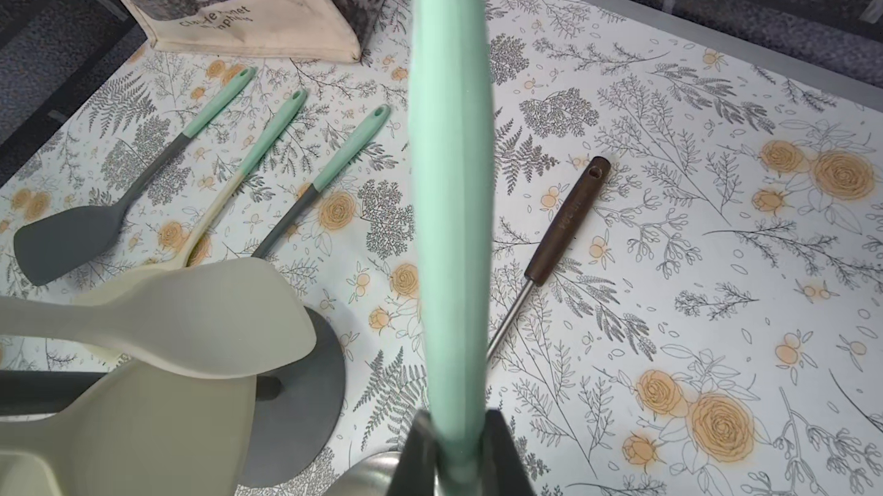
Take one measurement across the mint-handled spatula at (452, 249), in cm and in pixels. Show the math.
Physical size ≈ 1.2 cm
Endpoints: (417, 249), (490, 249)
Size in pixels = 490 − 417 = 73 px
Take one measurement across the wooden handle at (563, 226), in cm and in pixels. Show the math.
Physical size ≈ 11.7 cm
Endpoints: (531, 280), (605, 158)
Size in pixels = √((605 − 531)² + (280 − 158)²) = 143 px
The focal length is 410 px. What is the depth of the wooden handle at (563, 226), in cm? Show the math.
Distance = focal length × physical size / size in pixels = 410 × 11.7 / 143 = 33.5 cm
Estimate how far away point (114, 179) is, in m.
0.527
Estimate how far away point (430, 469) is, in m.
0.076
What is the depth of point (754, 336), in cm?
29.4
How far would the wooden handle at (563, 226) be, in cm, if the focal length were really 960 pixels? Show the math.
Distance = focal length × physical size / size in pixels = 960 × 11.7 / 143 = 78.5 cm
